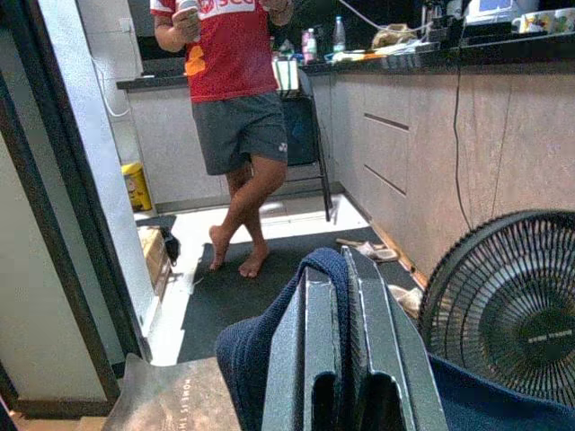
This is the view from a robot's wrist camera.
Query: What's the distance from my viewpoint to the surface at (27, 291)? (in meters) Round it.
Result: 0.83 meters
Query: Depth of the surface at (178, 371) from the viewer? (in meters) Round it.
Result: 1.08 meters
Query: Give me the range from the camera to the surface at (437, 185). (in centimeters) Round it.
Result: 112 centimeters
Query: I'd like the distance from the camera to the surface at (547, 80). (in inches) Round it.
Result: 27 inches
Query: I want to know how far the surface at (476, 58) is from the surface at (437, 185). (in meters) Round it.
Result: 0.38 meters
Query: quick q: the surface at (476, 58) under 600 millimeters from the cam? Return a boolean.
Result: false
